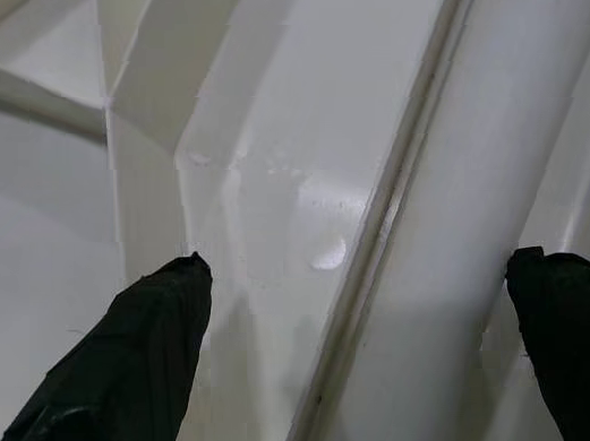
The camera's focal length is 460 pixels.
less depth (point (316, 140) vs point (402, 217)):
Point (402, 217)
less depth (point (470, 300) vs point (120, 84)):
Point (470, 300)
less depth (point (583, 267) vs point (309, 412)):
Point (583, 267)
